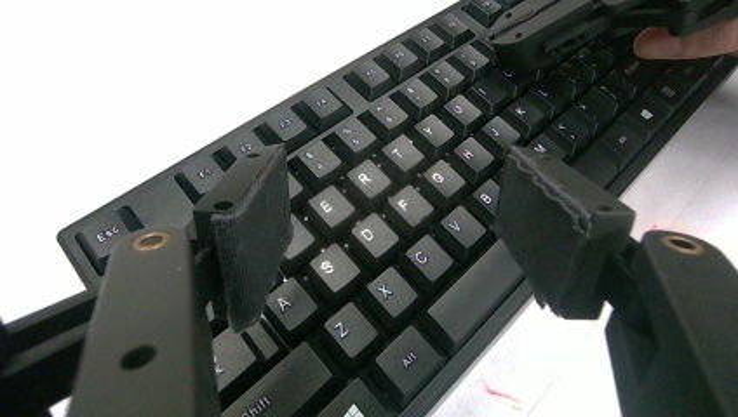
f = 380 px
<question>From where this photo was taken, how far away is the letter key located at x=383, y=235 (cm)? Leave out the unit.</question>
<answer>13.8</answer>
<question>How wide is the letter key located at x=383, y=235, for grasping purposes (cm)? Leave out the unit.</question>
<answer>1.7</answer>
